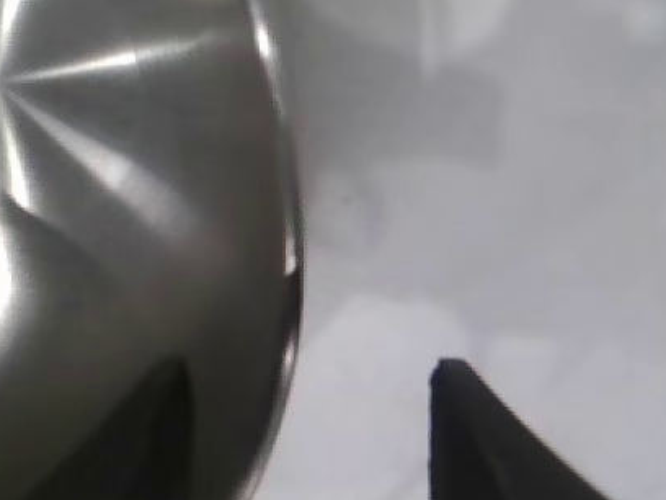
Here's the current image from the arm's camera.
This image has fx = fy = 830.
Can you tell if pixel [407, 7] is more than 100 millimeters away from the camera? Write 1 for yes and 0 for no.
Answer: 1
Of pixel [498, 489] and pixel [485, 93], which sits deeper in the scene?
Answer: Pixel [485, 93] is the farther one.
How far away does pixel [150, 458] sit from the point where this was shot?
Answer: Around 94 millimeters.
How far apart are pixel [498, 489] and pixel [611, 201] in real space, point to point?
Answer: ~146 millimeters
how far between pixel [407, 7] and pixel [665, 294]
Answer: That's roughly 101 millimeters.
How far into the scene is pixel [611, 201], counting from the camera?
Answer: Roughly 219 millimeters.
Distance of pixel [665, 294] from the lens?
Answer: Looks like 223 millimeters.
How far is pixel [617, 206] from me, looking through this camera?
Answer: Its depth is about 218 millimeters.
